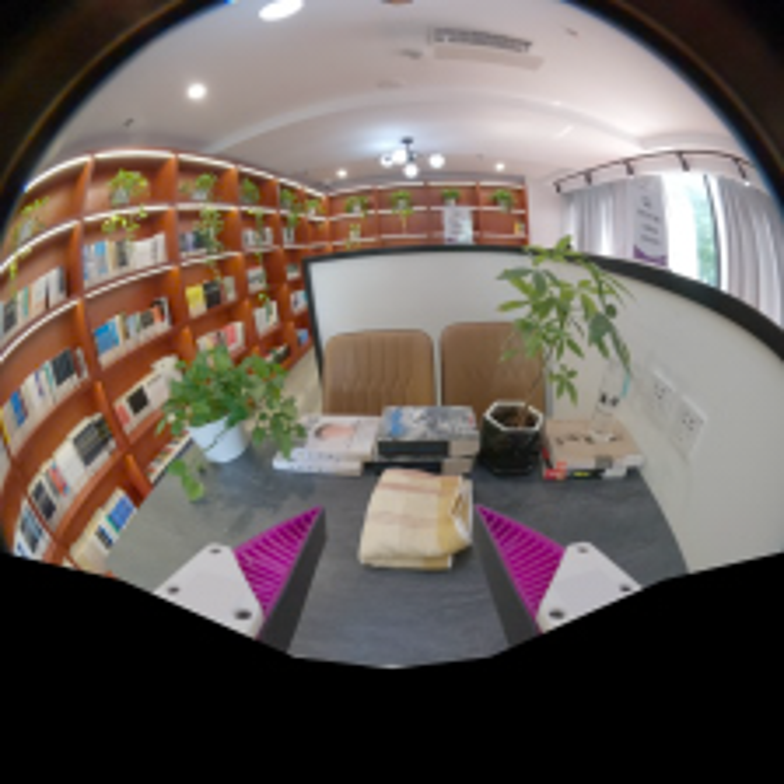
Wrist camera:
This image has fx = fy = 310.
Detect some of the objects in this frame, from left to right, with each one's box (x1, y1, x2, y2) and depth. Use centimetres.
potted plant: [158, 346, 304, 497]; 61.1 cm
potted plant: [178, 172, 217, 203]; 157.3 cm
potted plant: [192, 206, 224, 276]; 174.4 cm
potted plant: [242, 178, 259, 203]; 221.6 cm
book: [290, 413, 382, 462]; 68.5 cm
brown chair: [322, 329, 438, 416]; 113.7 cm
potted plant: [343, 196, 371, 217]; 409.7 cm
folded beige towel: [357, 469, 472, 570]; 47.5 cm
book: [378, 406, 480, 455]; 64.1 cm
white ceiling lamp: [378, 136, 444, 178]; 207.7 cm
potted plant: [388, 189, 413, 234]; 399.9 cm
brown chair: [441, 322, 546, 424]; 115.5 cm
potted plant: [441, 189, 462, 206]; 391.3 cm
potted plant: [490, 189, 514, 210]; 373.4 cm
book: [542, 420, 644, 480]; 57.5 cm

